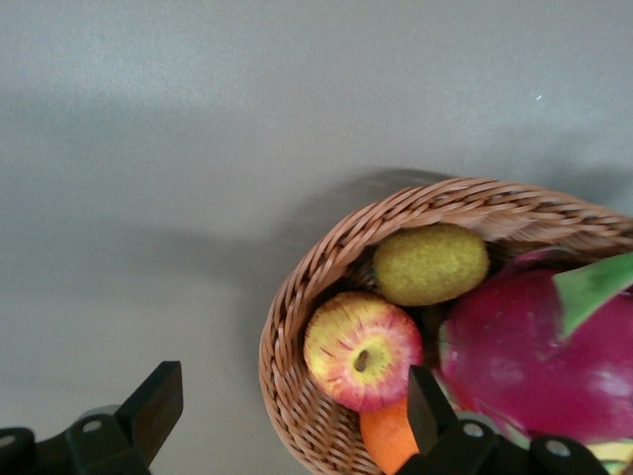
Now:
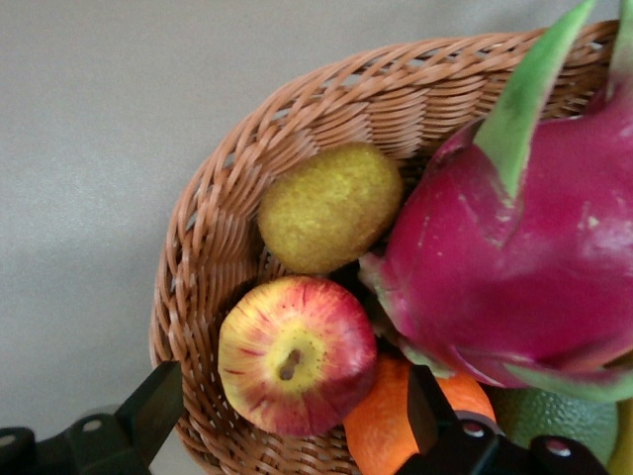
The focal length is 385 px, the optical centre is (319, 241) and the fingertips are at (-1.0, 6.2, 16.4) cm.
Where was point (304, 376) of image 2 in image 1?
[370, 373]
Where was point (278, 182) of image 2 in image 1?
[409, 239]
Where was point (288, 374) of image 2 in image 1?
[360, 367]
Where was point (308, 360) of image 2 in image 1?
[373, 362]
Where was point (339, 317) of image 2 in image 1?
[408, 345]
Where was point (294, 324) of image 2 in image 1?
[377, 337]
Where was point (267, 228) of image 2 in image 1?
[387, 266]
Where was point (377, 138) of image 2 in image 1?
[480, 227]
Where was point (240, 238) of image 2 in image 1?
[357, 256]
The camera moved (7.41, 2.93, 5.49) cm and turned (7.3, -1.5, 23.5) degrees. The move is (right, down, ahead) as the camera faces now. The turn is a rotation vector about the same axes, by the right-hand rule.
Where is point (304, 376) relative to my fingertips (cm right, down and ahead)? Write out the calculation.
Match in image 1: (370, 373)
Lens distortion: small
Without the rotation = (370, 373) rotated by (-7.3, 1.5, -23.5) degrees = (444, 394)
Parallax in x = 444 - 304 = 140 px
Pixels from centre = 444 - 319 = 125 px
Depth = (focal length · move right - pixels from centre · move ahead) / parallax = (385 · 7.41 - 125 · 5.49) / 140 = (2852.85 - 686.25) / 140 = 2166.6 / 140 = 15.5 cm
Right of the camera = (x - centre x) · depth / focal length = (304 - 319) · 15.5 / 385 = -0.6 cm
Down from the camera = (y - centre y) · depth / focal length = (376 - 241) · 15.5 / 385 = 5.4 cm
Offset = (right, down, depth) - fingertips = (-0.6, 5.4, 15.5) - (-1.0, 6.2, 16.4) = (0.4, -0.8, -0.9) cm
Between the fingers? yes
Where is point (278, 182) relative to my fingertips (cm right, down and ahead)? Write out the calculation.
Match in image 1: (409, 239)
Lens distortion: small
Without the rotation = (409, 239) rotated by (-7.3, 1.5, -23.5) degrees = (421, 249)
Parallax in x = 421 - 278 = 143 px
Pixels from centre = 421 - 319 = 102 px
Depth = (focal length · move right - pixels from centre · move ahead) / parallax = (385 · 7.41 - 102 · 5.49) / 143 = (2852.85 - 559.98) / 143 = 2292.87 / 143 = 16.0 cm
Right of the camera = (x - centre x) · depth / focal length = (278 - 319) · 16.0 / 385 = -1.7 cm
Down from the camera = (y - centre y) · depth / focal length = (182 - 241) · 16.0 / 385 = -2.5 cm
Offset = (right, down, depth) - fingertips = (-1.7, -2.5, 16.0) - (-1.0, 6.2, 16.4) = (-0.7, -8.7, -0.4) cm
Between the fingers? no
